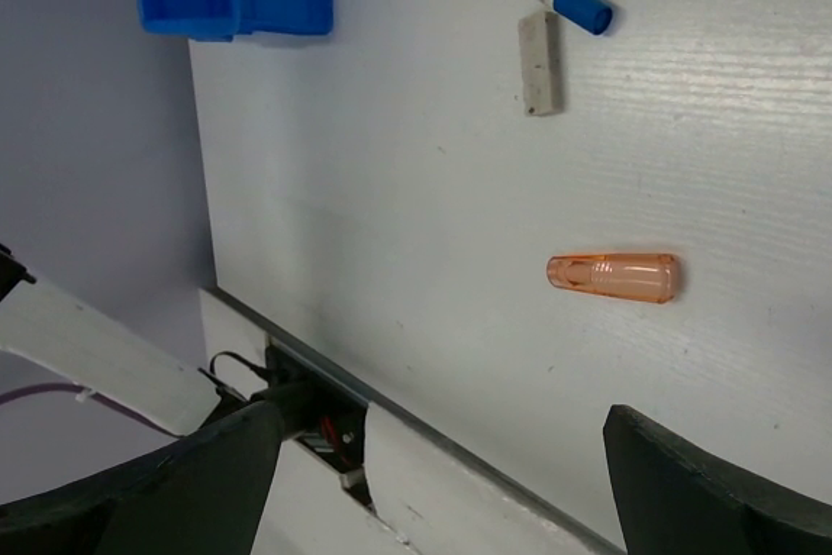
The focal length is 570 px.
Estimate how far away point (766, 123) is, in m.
0.26
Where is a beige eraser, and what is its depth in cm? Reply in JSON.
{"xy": [541, 65], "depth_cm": 32.6}
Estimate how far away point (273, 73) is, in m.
0.55
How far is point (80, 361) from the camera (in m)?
0.43
